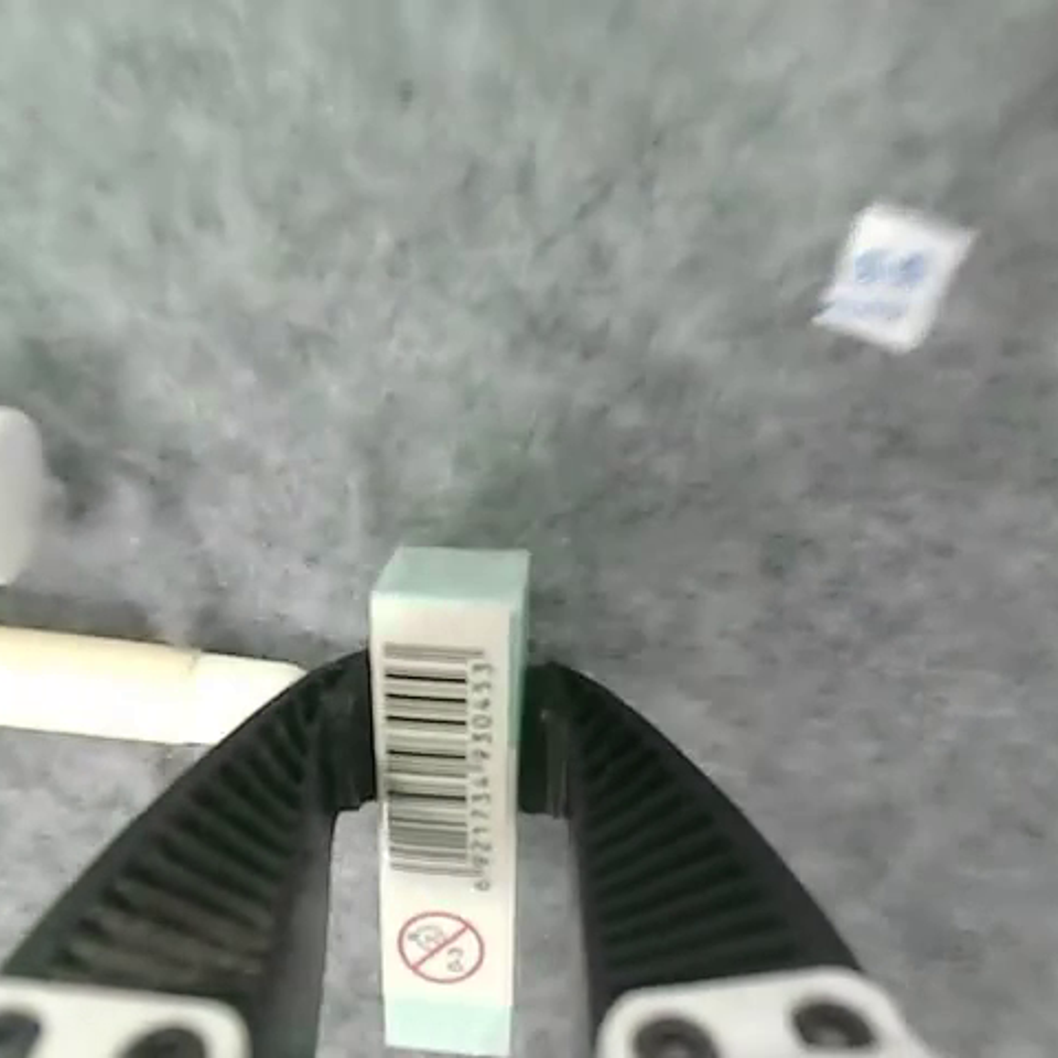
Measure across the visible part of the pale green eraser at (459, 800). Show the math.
Physical span ≈ 1.7 cm
Opposite edges: (378, 798), (517, 803)
Span in pixels = √((517 - 378)² + (803 - 798)²) = 139 px
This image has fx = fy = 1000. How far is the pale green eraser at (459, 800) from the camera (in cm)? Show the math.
Depth = focal length · physical span / span in pixels = 1000 · 1.7 / 139 = 12.2 cm
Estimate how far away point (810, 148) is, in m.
0.120
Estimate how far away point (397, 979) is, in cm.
13.0
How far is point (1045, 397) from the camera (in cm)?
13.1
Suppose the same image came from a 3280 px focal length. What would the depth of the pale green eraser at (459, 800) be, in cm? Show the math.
Depth = focal length · physical span / span in pixels = 3280 · 1.7 / 139 = 40.1 cm
